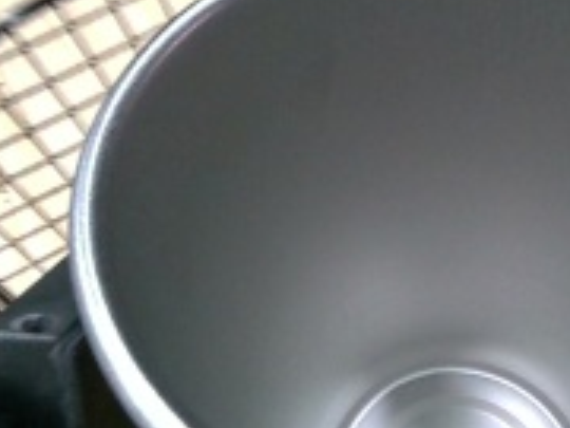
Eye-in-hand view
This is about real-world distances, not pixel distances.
A straight line from the spot at pixel (x=476, y=220) to the spot at pixel (x=166, y=280) would be 0.057 metres long.
Measured from the camera, the spot at pixel (x=359, y=198) is 0.106 metres away.
Of the spot at pixel (x=438, y=172) and the spot at pixel (x=166, y=280), the one in front from the camera's view is the spot at pixel (x=166, y=280).
Going straight from the spot at pixel (x=558, y=223) to the spot at pixel (x=454, y=150) covers 0.022 metres.
The depth of the spot at pixel (x=495, y=36) is 0.088 metres.
Looking through the camera, the spot at pixel (x=558, y=223) is about 0.107 metres away.
The distance of the spot at pixel (x=438, y=172) from the spot at pixel (x=359, y=198) is about 0.014 metres.
From the lens, the spot at pixel (x=476, y=220) is about 0.114 metres away.
